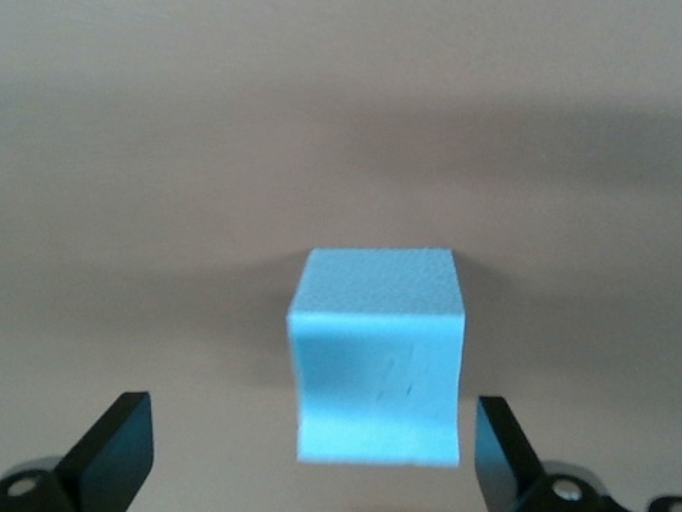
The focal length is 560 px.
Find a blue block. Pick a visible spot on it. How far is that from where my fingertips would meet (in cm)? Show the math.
Where the fingertips would meet: pixel (319, 409), depth ≈ 16.4 cm
Blue block: pixel (376, 315), depth ≈ 18.7 cm
Ahead = object depth - fingertip depth = 18.7 - 16.4 = 2.3 cm
Right of the fingertips ≈ 1.8 cm
Down from the fingertips ≈ -2.3 cm
Straight-line distance = sqrt(ahead^2 + right^2 + down^2) = sqrt(2.3^2 + 1.8^2 + (-2.3)^2) = 3.7 cm
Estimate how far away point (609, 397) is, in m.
0.257
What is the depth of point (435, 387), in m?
0.191
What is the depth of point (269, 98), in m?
0.226
